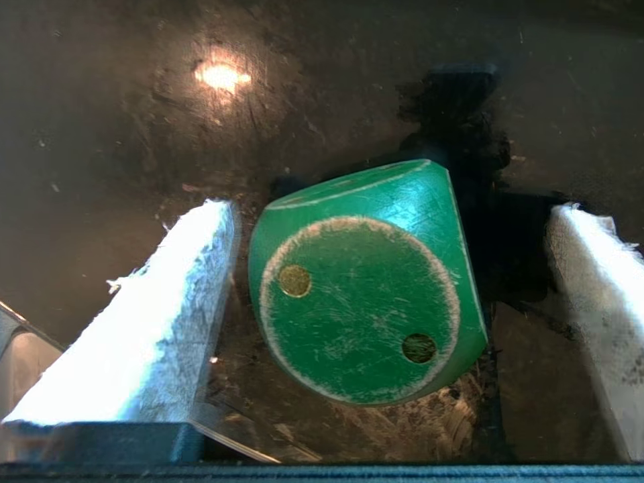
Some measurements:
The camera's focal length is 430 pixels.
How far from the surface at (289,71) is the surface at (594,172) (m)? 0.102 m
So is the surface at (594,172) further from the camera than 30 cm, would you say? no
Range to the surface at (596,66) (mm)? 119 mm
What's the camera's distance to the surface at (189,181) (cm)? 16.4 cm
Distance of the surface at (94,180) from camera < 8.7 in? yes
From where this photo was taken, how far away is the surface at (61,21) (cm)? 16.2 cm
